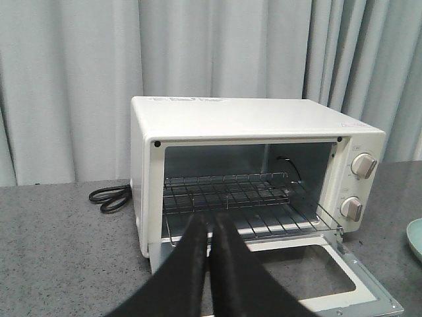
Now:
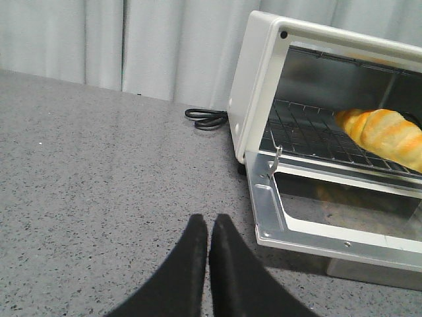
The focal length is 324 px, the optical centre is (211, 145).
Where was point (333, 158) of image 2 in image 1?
hidden
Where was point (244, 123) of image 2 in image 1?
[142, 222]
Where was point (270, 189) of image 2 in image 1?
hidden
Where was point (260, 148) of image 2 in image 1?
[162, 237]
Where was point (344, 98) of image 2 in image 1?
[235, 149]
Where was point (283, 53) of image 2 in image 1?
[160, 157]
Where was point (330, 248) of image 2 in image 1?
out of view
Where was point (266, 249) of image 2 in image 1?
out of view
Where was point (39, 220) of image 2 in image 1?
out of view
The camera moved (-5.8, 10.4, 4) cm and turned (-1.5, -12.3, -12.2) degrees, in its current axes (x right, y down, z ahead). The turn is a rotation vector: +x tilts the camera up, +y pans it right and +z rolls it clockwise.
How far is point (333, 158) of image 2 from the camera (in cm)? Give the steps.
In image 1: hidden, so can't triangulate
Depth: about 45.9 cm
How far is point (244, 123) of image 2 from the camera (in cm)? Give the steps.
In image 1: (142, 222)
Lens distortion: small
Corrected for the turn = (142, 222) rotated by (1.5, 12.3, 12.2) degrees = (199, 203)
Parallax in y = 203 - 123 = 80 px
Pixels from centre = 203 - 145 = 58 px
Depth = (focal length * move down - pixels from centre * move ahead) / parallax = (324 * 10.4 - 58 * 4) / 80 = (3369.6 - 232) / 80 = 3137.6 / 80 = 39.2 cm
